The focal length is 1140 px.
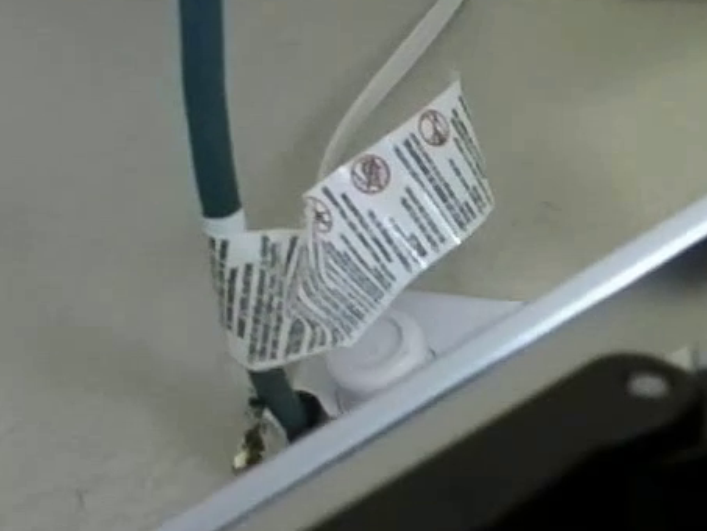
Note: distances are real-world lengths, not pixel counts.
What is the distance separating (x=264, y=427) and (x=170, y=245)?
0.525 ft

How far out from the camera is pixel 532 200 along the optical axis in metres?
0.399

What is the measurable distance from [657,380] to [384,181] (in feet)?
0.737

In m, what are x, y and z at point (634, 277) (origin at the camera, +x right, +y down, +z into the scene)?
(0.039, 0.002, 0.155)

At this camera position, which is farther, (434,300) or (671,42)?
(671,42)

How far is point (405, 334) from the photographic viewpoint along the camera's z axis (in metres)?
0.351

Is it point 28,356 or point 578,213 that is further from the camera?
point 28,356

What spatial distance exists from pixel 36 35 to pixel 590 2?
0.246 metres

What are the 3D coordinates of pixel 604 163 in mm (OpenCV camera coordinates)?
(89, -36, 398)

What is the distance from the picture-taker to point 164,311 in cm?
42.3

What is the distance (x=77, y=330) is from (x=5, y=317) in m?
0.031

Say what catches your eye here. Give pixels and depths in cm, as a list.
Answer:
- slanting silver bar (618, 305): 15.9 cm

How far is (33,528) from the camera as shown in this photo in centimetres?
38.9

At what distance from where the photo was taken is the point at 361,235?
0.336 metres

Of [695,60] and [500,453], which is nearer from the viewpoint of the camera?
[500,453]

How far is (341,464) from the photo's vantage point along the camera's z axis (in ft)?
0.506

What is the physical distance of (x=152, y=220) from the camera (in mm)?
451

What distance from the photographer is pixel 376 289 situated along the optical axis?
12.90 inches
